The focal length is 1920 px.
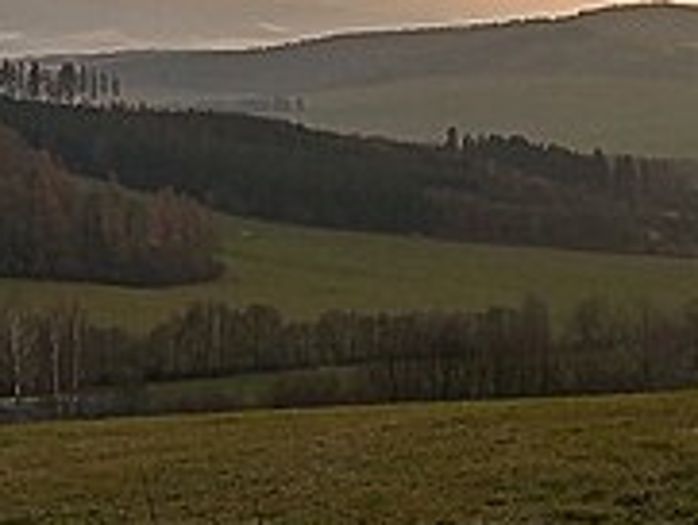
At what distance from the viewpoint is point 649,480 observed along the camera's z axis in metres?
16.9

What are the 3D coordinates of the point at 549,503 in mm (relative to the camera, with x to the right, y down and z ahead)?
(1634, 1982, 16083)

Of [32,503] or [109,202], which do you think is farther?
[109,202]

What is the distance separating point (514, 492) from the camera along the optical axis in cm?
1702

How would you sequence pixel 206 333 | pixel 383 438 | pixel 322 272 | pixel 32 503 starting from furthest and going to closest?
1. pixel 322 272
2. pixel 206 333
3. pixel 383 438
4. pixel 32 503

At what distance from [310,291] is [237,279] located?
2.95 meters

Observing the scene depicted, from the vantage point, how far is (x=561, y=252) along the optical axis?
74207 mm

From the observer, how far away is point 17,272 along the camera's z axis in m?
67.7

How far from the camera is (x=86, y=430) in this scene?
31.5m

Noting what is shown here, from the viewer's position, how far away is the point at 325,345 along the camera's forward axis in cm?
5768

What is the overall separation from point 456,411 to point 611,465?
1187 cm

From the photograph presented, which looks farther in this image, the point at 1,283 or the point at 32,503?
the point at 1,283

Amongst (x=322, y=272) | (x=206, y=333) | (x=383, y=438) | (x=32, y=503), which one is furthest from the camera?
(x=322, y=272)

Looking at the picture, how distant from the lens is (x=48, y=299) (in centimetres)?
6281

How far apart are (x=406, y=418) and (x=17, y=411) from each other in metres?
22.8

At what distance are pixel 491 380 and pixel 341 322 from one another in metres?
15.2

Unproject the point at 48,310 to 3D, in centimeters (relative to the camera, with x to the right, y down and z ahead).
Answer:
(-962, 155, 6087)

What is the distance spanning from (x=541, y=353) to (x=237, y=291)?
1951 cm

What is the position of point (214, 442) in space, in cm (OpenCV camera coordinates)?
(-190, 251, 2688)

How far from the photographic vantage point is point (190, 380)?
5516cm

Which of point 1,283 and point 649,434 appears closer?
point 649,434

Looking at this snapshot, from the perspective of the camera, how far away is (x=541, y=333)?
54274 millimetres

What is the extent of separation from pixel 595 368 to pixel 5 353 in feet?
62.4
